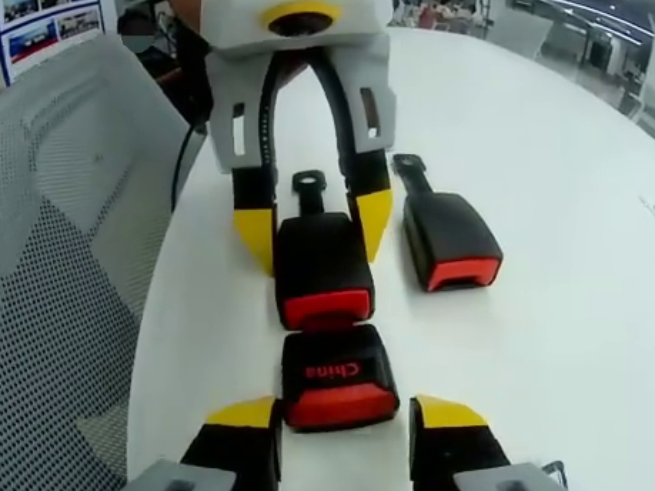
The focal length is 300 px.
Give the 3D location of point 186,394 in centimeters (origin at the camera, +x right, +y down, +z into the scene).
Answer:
(-8.0, 8.1, 14.0)

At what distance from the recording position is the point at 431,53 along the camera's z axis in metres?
0.666

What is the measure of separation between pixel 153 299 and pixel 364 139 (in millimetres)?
174

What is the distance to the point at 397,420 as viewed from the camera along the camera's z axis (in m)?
0.130

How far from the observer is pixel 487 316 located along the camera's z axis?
170 millimetres

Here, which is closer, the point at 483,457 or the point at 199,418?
the point at 483,457

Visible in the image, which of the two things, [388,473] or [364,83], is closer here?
[388,473]

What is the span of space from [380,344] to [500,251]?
0.096 metres

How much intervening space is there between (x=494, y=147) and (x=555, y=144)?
132 millimetres

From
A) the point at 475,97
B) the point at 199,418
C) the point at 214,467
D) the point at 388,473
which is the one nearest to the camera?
the point at 214,467

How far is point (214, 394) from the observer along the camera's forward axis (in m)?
0.141

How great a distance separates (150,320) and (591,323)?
0.317 m

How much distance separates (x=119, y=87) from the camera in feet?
0.737

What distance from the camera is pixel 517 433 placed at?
0.115 m

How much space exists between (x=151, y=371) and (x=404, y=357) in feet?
0.492

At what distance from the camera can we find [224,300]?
0.607ft

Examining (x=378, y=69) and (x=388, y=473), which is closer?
(x=388, y=473)

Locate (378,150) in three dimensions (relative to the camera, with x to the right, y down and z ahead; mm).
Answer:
(28, -53, 161)

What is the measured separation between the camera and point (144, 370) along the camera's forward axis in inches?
5.88

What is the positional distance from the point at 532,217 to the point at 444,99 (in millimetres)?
267

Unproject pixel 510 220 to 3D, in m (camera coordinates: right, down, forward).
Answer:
(0.157, -0.025, 0.228)

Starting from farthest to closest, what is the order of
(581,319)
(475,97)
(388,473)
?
(475,97) > (581,319) > (388,473)

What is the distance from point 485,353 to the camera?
152mm
